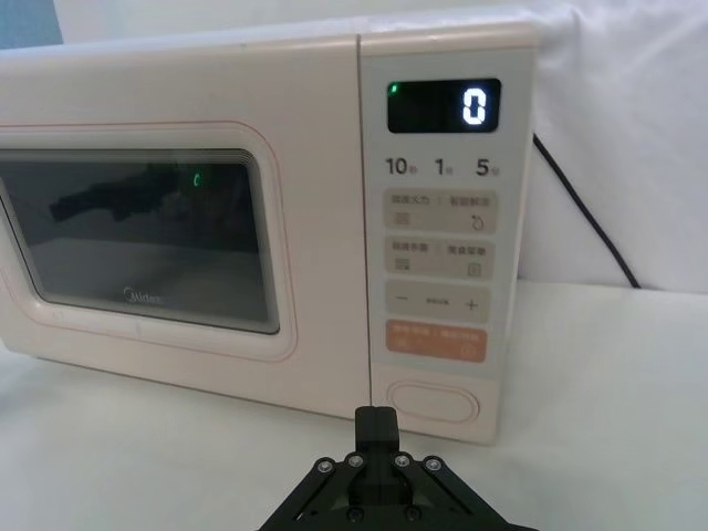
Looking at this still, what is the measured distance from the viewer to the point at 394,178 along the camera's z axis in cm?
22.8

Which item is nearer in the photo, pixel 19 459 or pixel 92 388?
pixel 19 459

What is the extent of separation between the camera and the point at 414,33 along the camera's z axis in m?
0.200

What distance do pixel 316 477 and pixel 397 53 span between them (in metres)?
0.183

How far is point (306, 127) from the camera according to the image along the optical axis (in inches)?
9.07

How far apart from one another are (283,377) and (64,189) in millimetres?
205

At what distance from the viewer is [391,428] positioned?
15.6cm

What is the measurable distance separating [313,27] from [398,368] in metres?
0.402

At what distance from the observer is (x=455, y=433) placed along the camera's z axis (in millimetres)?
284

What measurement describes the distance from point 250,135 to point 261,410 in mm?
208

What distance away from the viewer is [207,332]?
0.318 m

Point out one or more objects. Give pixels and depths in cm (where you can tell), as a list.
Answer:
- black power cable [582, 209]
- button [433, 401]: 27.8 cm
- display [444, 106]: 20.6 cm
- orange key [435, 341]: 26.0 cm

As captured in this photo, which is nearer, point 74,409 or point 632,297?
point 74,409

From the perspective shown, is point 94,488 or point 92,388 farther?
point 92,388

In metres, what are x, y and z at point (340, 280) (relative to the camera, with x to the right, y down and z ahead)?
(-0.010, 0.005, 0.263)

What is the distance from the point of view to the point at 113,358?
0.360 m

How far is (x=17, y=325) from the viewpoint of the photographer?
38.3 centimetres

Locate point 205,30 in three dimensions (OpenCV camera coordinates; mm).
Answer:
(-221, -353, 629)
